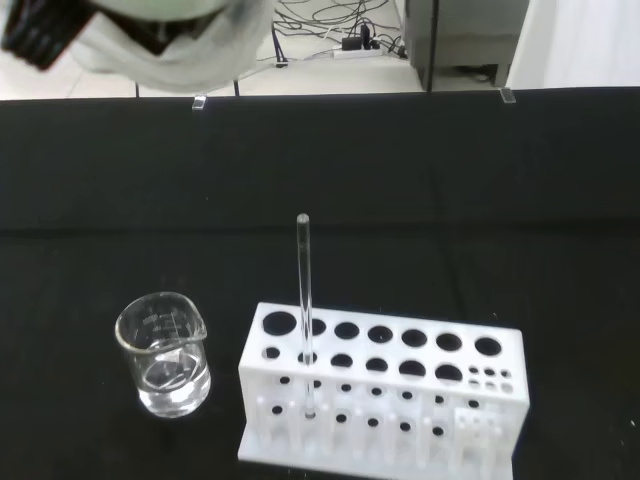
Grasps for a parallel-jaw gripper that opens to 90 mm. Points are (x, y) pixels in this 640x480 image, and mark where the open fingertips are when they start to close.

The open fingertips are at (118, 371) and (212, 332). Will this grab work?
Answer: Yes

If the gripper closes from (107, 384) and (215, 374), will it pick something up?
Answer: No

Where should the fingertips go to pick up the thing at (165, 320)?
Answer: [[110, 359], [214, 325]]

